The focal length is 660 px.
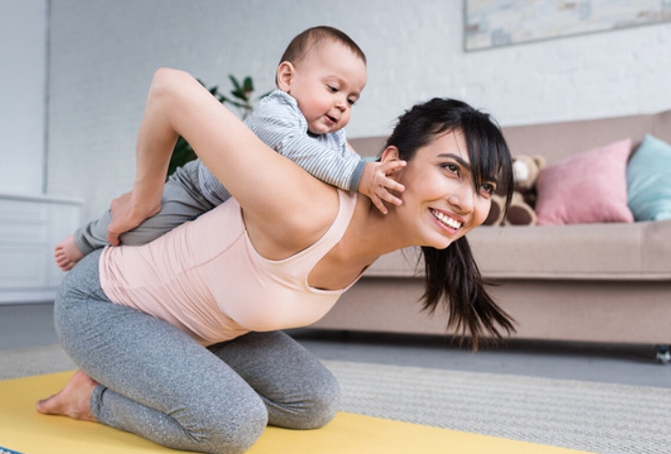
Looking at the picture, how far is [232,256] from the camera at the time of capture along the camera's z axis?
123cm

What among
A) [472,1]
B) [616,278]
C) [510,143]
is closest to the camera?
[616,278]

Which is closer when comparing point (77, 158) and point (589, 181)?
point (589, 181)

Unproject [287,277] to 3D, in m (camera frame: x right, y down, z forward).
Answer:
(-0.09, 0.09, 1.18)

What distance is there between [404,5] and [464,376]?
2738 millimetres

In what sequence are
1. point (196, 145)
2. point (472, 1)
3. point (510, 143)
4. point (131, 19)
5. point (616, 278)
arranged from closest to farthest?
1. point (196, 145)
2. point (616, 278)
3. point (510, 143)
4. point (472, 1)
5. point (131, 19)

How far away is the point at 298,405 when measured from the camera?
1.44 metres

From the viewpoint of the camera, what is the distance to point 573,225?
2529 millimetres

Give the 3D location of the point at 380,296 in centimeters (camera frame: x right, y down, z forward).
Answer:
(20, 30, 283)

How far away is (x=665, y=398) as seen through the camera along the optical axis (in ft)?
6.20

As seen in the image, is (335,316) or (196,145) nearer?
(196,145)

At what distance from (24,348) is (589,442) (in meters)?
2.35

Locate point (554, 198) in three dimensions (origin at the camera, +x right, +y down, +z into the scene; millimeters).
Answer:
(947, -124, 2836)

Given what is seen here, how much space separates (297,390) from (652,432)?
83 cm

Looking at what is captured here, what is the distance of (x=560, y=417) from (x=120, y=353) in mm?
1100

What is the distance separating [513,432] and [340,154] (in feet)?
2.57

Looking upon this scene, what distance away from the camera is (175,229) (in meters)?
1.38

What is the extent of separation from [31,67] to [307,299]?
5.41 meters

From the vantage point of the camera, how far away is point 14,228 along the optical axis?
4.94 meters

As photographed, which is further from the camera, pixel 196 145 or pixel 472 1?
pixel 472 1

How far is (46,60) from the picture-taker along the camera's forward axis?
584cm

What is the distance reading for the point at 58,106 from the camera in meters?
5.78

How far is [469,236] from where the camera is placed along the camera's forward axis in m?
2.57
